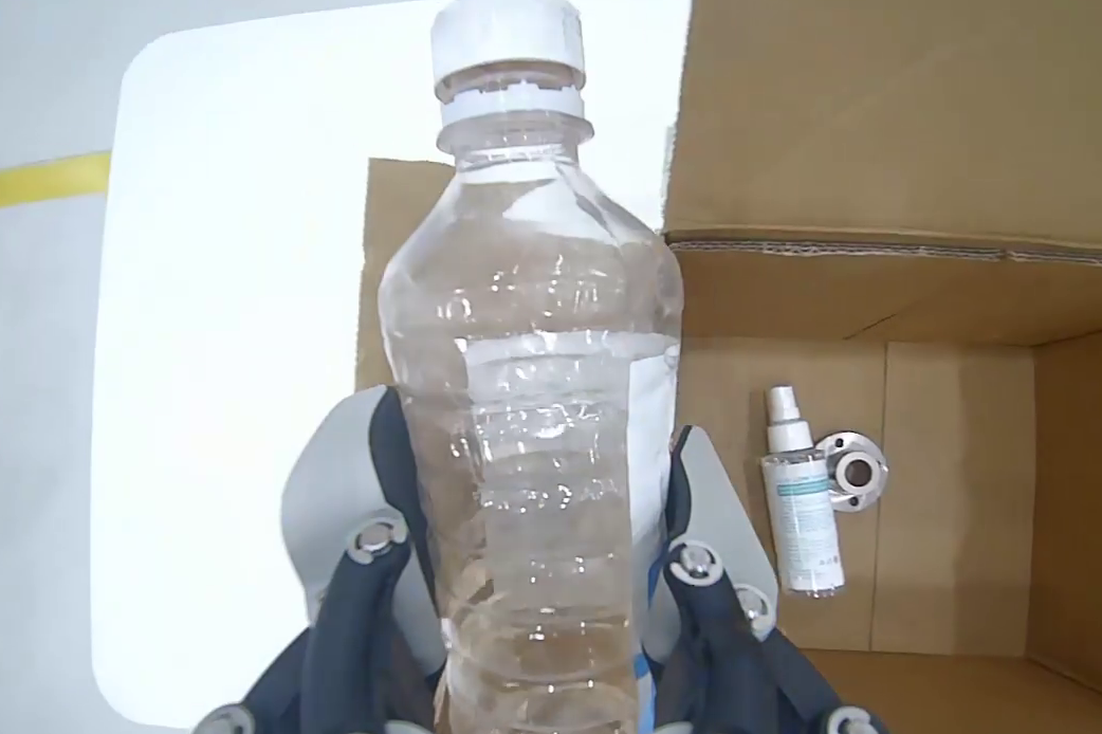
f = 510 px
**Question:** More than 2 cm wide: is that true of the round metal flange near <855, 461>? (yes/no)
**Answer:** Yes.

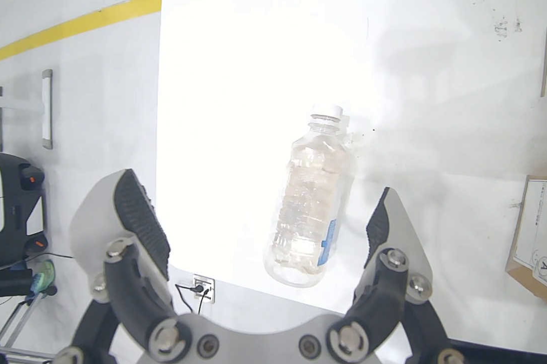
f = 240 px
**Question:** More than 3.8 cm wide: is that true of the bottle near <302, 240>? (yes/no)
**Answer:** Yes.

